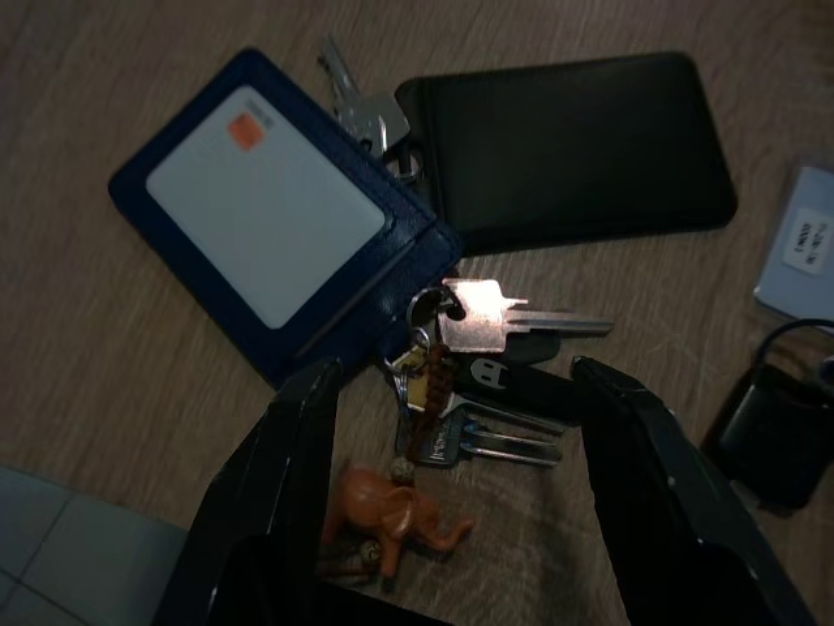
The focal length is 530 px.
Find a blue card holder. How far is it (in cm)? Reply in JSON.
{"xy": [175, 189], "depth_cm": 17.3}
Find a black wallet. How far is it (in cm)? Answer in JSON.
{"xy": [537, 157], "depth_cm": 17.6}
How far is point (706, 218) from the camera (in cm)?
17.2
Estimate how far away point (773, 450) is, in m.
0.15
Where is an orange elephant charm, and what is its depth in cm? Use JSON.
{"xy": [388, 511], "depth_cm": 14.1}
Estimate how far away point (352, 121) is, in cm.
18.0
